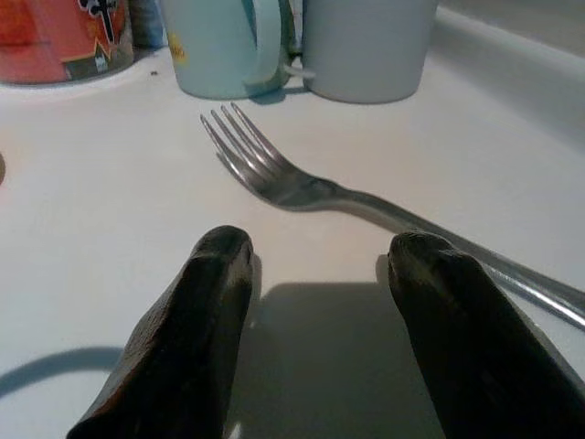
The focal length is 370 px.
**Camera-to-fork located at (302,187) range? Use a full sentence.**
Seen from the camera, the fork located at (302,187) lies at a depth of 14.9 cm.

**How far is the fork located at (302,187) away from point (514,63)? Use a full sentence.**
Taking depth into account, the fork located at (302,187) and point (514,63) are 16.0 cm apart.

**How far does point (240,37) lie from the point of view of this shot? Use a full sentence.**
Point (240,37) appears at a camera distance of 20.8 cm.

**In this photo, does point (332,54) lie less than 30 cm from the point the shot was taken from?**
yes

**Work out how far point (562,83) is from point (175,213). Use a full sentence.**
Measured in 3D, the distance from point (562,83) to point (175,213) is 19.7 cm.

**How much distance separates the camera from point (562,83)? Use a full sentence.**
From the viewpoint of this photo, point (562,83) is 18.4 cm away.

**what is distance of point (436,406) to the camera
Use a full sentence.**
The camera is separated from point (436,406) by 7.7 cm.

